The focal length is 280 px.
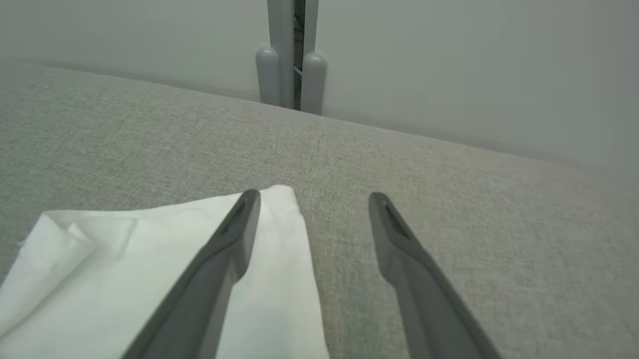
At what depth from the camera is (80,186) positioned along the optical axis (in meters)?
0.158

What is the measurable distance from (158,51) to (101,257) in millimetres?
445

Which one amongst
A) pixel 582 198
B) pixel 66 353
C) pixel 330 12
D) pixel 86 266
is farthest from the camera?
pixel 330 12

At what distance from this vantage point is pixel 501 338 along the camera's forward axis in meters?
0.128

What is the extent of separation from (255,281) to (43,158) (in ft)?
0.528

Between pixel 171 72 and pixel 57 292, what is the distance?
46.3 cm

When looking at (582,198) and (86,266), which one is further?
(582,198)

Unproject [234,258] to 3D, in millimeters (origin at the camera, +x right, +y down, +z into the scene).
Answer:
(-24, 22, 78)

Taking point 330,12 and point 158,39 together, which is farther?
point 158,39

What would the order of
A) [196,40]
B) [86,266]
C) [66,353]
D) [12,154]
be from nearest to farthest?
[66,353] → [86,266] → [12,154] → [196,40]

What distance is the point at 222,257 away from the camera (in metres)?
0.075

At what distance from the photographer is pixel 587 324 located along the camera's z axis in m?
0.136

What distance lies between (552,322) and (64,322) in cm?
23.0

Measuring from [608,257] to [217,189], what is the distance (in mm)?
244

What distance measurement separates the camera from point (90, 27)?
441 millimetres

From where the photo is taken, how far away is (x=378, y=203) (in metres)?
0.099

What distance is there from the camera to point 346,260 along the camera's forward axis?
14.5cm

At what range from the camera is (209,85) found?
49.6cm

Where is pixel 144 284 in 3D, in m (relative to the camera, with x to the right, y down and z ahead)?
(-0.082, 0.049, 0.128)

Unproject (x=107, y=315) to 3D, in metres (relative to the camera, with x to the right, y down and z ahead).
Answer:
(-0.093, 0.060, 0.117)

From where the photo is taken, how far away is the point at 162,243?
0.468 ft

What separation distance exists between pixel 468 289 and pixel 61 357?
0.607ft

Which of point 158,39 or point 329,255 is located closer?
point 329,255
